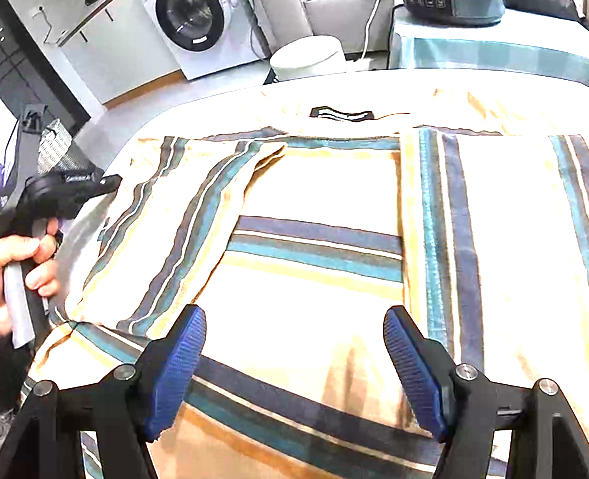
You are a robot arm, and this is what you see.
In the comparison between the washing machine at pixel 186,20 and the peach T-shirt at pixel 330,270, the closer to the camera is the peach T-shirt.
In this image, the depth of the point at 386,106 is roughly 10in.
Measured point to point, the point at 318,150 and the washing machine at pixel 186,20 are 72in apart.
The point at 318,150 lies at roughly 10in from the camera.
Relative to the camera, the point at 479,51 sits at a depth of 19in.
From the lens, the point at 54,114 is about 75in away.
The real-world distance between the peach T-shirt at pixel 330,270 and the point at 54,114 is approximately 116in.
